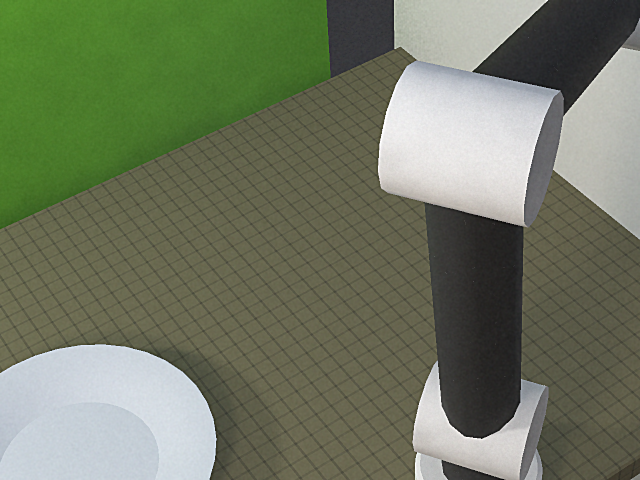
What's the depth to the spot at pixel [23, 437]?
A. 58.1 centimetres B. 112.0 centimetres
B. 112.0 centimetres
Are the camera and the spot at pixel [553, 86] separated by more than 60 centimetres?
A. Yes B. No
A. Yes
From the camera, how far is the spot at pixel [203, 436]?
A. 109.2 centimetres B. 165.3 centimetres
A. 109.2 centimetres
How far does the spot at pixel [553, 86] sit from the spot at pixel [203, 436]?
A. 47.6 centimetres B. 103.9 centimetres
A. 47.6 centimetres
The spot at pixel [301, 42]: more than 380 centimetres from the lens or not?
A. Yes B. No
B. No
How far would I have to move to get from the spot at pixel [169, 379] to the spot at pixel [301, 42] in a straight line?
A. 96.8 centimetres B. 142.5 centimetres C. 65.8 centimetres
C. 65.8 centimetres
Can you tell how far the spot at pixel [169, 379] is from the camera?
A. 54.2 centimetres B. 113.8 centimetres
B. 113.8 centimetres
